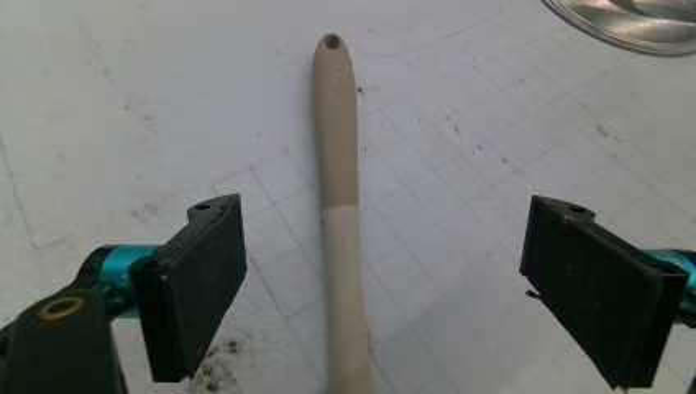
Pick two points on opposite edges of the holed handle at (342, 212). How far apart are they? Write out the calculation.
True size ~ 1.7 cm
Edge pixels: (323, 214), (359, 212)
Size in the image = sqrt((359 - 323)**2 + (214 - 212)**2) = 36 px
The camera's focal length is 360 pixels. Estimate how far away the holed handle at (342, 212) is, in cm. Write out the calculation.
Distance from the camera = focal length * true size / size in the image = 360 * 1.7 / 36 = 17.0 cm
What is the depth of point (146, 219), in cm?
15.2
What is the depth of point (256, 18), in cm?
23.3
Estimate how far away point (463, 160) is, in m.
0.19
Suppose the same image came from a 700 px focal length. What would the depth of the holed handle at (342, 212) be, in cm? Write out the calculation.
Distance from the camera = focal length * true size / size in the image = 700 * 1.7 / 36 = 33.1 cm
